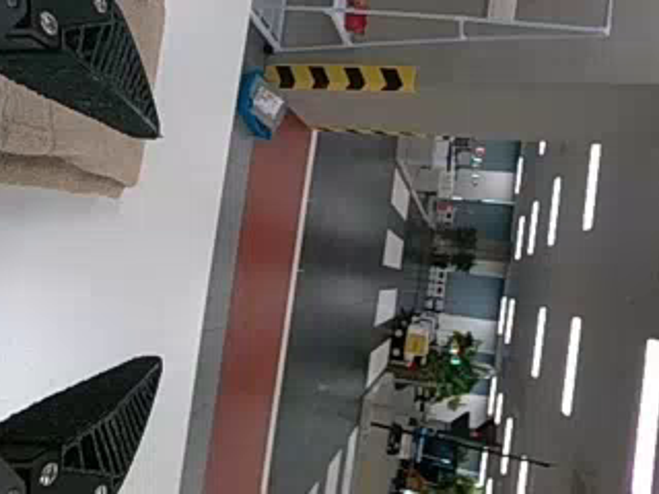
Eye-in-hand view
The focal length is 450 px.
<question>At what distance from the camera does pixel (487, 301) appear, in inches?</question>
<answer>~537.5 inches</answer>
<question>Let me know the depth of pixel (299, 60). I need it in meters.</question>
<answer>~2.349 meters</answer>
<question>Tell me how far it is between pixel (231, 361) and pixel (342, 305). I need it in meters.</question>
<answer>~2.389 meters</answer>
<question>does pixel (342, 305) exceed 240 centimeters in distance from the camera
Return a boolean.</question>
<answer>true</answer>
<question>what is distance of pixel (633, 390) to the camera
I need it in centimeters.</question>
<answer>~390.5 centimeters</answer>
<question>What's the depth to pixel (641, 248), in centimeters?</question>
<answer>~419.3 centimeters</answer>
